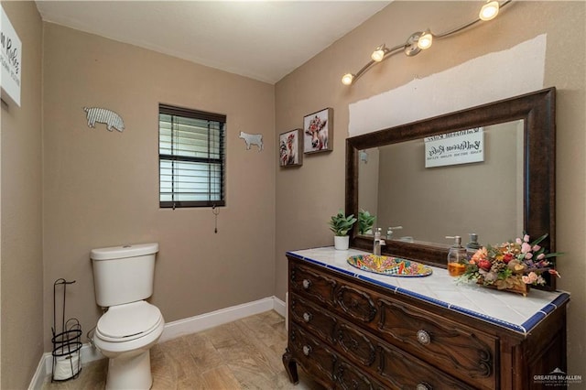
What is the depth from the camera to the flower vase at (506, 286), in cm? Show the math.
Opposite edges: (477, 282), (528, 293)
True size across the view ≈ 19.7 cm
Size in the image = √((528 - 477)² + (293 - 282)²) = 52 px
Focal length ≈ 270 px
Distance = focal length × true size / size in the image = 270 × 19.7 / 52 = 102.3 cm
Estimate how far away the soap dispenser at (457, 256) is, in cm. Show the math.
Opposite edges: (456, 235), (457, 276)
True size across the view ≈ 20.2 cm
Size in the image = √((457 - 456)² + (276 - 235)²) = 41 px
Distance = focal length × true size / size in the image = 270 × 20.2 / 41 = 133.0 cm
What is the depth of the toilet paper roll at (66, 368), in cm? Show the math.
Opposite edges: (66, 355), (66, 380)
True size across the view ≈ 17.2 cm
Size in the image = 380 - 355 = 25 px
Distance = focal length × true size / size in the image = 270 × 17.2 / 25 = 185.8 cm
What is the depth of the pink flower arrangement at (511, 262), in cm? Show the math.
Opposite edges: (462, 274), (560, 254)
True size across the view ≈ 38.8 cm
Size in the image = √((560 - 462)² + (274 - 254)²) = 100 px
Distance = focal length × true size / size in the image = 270 × 38.8 / 100 = 104.8 cm
